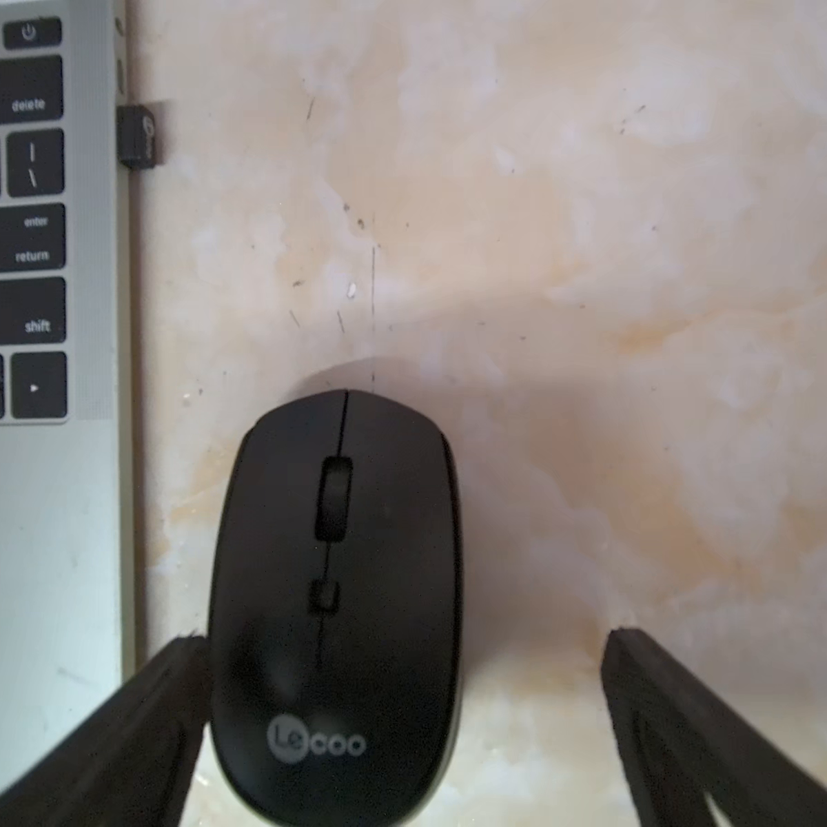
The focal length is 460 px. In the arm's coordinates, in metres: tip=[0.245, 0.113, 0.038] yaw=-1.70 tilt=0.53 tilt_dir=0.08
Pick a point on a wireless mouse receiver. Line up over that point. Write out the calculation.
Wireless mouse receiver: pixel (138, 136)
Spot straight below the gripper: (405, 670)
Error right in the picture: about -0.078 m
Error up in the picture: about 0.122 m
Picture right, in the arm's axes = (cos(yaw), sin(yaw)) = (cos(-1.70), sin(-1.70)) = (-0.129, -0.992)
Picture up, in the arm's axes = (-sin(yaw), cos(yaw)) = (0.992, -0.129)
Move = error right * picture right + error up * picture up = -0.078 * (-0.129, -0.992) + 0.122 * (0.992, -0.129) = (0.131, 0.062) m
New position = tip + move = (0.245, 0.113) + (0.131, 0.062) = (0.376, 0.175) m
Length of the move = sqrt(0.131^2 + 0.062^2) = 0.145 m
Lined up to begin with (within 0.02 m)? 0.145 >= 0.02, so no
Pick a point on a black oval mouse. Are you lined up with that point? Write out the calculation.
Black oval mouse: pixel (338, 588)
Spot straight below the gripper: (405, 670)
Error right in the picture: about -0.014 m
Error up in the picture: about 0.015 m
Picture right, in the arm's axes = (cos(yaw), sin(yaw)) = (cos(-1.70), sin(-1.70)) = (-0.129, -0.992)
Picture up, in the arm's axes = (-sin(yaw), cos(yaw)) = (0.992, -0.129)
Move = error right * picture right + error up * picture up = -0.014 * (-0.129, -0.992) + 0.015 * (0.992, -0.129) = (0.017, 0.012) m
New position = tip + move = (0.245, 0.113) + (0.017, 0.012) = (0.262, 0.125) m
Length of the move = sqrt(0.017^2 + 0.012^2) = 0.021 m
Lined up (within 0.02 m)? 0.021 >= 0.02, so no
